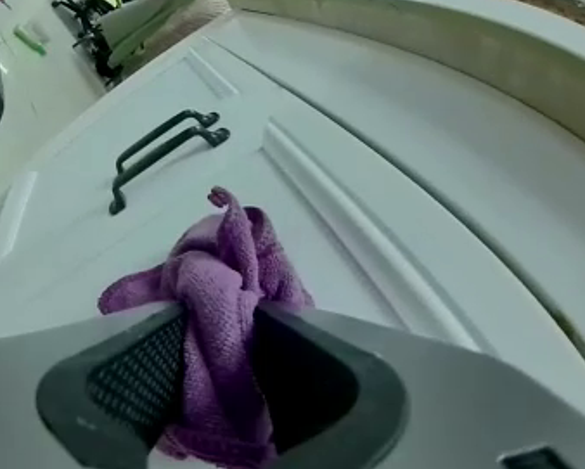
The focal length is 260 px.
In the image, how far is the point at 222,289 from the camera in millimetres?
104

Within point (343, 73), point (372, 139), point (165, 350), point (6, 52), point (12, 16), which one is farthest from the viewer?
point (12, 16)

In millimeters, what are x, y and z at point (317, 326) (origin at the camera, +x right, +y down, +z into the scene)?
(9, 31, 92)

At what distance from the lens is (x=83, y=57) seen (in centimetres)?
137.9

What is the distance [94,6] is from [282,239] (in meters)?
2.98

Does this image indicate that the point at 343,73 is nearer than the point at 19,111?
Yes

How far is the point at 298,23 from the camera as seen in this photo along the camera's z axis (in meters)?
0.26

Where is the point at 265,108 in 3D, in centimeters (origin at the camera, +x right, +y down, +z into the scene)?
(-1.9, -10.2, 19.6)

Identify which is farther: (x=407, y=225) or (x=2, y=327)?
(x=2, y=327)

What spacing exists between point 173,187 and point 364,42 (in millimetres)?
211

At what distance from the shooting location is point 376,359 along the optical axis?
0.07m

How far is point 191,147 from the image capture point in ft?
0.65

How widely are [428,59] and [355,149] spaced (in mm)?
104

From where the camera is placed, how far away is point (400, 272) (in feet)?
0.39

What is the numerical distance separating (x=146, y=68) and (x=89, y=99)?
143.1 centimetres

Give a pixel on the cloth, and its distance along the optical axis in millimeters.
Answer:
[218,277], 105 millimeters

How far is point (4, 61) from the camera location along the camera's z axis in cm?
49.5

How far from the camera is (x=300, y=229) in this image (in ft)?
0.47
